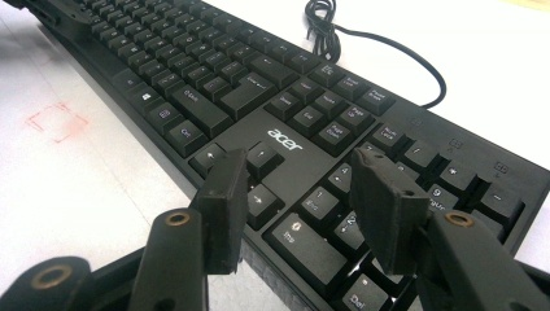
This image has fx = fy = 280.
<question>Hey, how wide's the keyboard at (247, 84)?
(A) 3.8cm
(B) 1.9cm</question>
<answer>(B)</answer>
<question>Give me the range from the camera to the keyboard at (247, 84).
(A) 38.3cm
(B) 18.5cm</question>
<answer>(B)</answer>
